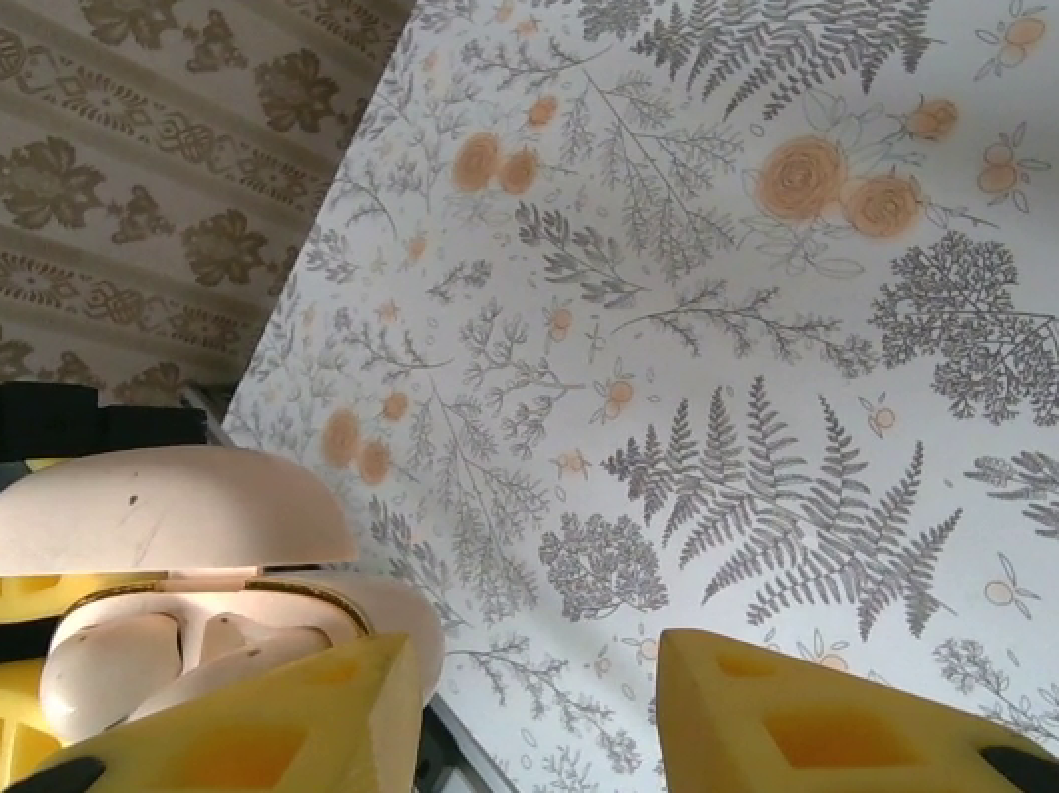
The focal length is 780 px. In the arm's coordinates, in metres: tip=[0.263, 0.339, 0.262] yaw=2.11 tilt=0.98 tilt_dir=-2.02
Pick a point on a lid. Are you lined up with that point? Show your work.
Lid: pixel (164, 509)
Spot straight below the gripper: (969, 636)
Error right in the picture: about -0.022 m
Error up in the picture: about 0.018 m
Picture right, in the arm's axes = (cos(yaw), sin(yaw)) = (cos(2.11), sin(2.11)) = (-0.513, 0.858)
Picture up, in the arm's axes = (-sin(yaw), cos(yaw)) = (-0.858, -0.513)
Move = error right * picture right + error up * picture up = -0.022 * (-0.513, 0.858) + 0.018 * (-0.858, -0.513) = (-0.004, -0.028) m
Goal = tip + move = (0.263, 0.339) + (-0.004, -0.028) = (0.259, 0.311) m
Length of the move = sqrt((-0.004)^2 + (-0.028)^2) = 0.028 m
Lined up (within 0.02 m)? 0.028 >= 0.02, so no
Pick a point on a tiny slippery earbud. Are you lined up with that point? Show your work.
Tiny slippery earbud: pixel (118, 660)
Spot straight below the gripper: (969, 636)
Error right in the picture: about -0.042 m
Error up in the picture: about 0.002 m
Picture right, in the arm's axes = (cos(yaw), sin(yaw)) = (cos(2.11), sin(2.11)) = (-0.513, 0.858)
Picture up, in the arm's axes = (-sin(yaw), cos(yaw)) = (-0.858, -0.513)
Move = error right * picture right + error up * picture up = -0.042 * (-0.513, 0.858) + 0.002 * (-0.858, -0.513) = (0.020, -0.037) m
Goal = tip + move = (0.263, 0.339) + (0.020, -0.037) = (0.283, 0.302) m
Length of the move = sqrt(0.020^2 + (-0.037)^2) = 0.042 m
Lined up (within 0.02 m)? 0.042 >= 0.02, so no
